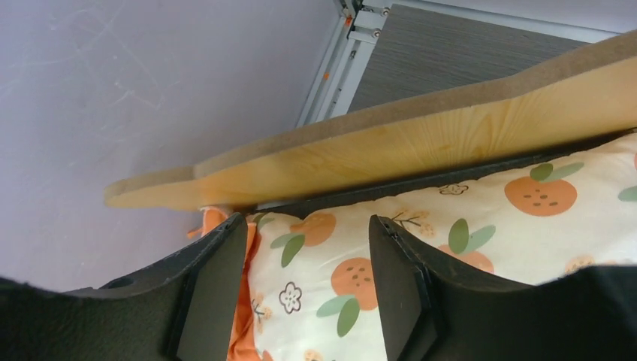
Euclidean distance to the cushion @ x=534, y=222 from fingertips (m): 0.150
